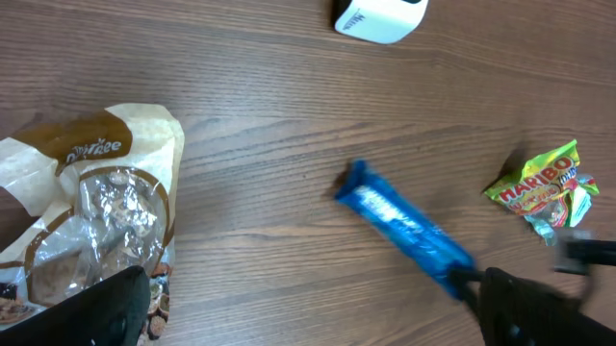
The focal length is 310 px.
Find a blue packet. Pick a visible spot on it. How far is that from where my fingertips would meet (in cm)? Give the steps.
Where the fingertips would meet: at (305, 284), depth: about 9.5 cm
Blue packet: at (367, 193), depth: about 34.9 cm
Ahead = object depth - fingertip depth = 34.9 - 9.5 = 25.4 cm
Right of the fingertips: about 6.6 cm
Down from the fingertips: about -1.2 cm
Distance = sqrt(ahead^2 + right^2 + down^2) = sqrt(25.4^2 + 6.6^2 + (-1.2)^2) = 26.3 cm
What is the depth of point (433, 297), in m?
0.452
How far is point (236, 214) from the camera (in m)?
0.335
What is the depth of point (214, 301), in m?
0.331
